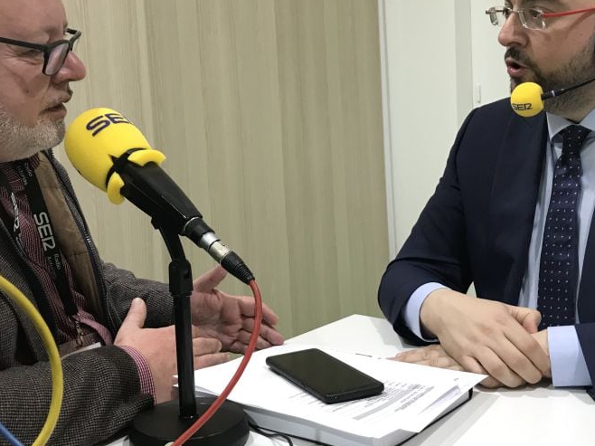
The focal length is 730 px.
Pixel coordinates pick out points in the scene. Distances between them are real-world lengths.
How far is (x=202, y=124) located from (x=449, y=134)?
132cm

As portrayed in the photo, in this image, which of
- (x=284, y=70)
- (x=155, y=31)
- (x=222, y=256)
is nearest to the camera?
(x=222, y=256)

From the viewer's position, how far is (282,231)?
9.63 feet

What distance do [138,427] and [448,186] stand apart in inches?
40.4

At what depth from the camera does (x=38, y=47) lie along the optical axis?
119cm

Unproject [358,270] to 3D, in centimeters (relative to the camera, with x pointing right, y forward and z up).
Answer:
(28, 340, -22)

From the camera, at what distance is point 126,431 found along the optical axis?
1006 mm

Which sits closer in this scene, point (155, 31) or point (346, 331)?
point (346, 331)

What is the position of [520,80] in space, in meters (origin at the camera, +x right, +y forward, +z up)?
(0.49, 1.64, 0.32)

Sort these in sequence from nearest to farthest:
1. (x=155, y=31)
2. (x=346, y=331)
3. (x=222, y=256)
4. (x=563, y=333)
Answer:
(x=222, y=256), (x=563, y=333), (x=346, y=331), (x=155, y=31)

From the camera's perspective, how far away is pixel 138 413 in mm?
1013

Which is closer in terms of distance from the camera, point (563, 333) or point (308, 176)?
point (563, 333)

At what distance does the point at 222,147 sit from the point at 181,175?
229mm

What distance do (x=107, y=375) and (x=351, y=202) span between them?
7.89ft

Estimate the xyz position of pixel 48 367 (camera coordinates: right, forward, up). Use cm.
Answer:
(-34, 100, -20)

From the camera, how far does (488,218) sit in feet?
5.29

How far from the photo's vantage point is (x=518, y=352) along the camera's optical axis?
1.11 meters

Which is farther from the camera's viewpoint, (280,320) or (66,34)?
(280,320)

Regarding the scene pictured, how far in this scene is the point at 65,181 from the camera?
1.51 meters

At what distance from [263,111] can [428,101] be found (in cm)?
96

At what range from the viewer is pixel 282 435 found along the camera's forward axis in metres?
0.97

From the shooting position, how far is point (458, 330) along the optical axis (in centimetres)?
122

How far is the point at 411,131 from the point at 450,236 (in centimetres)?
185
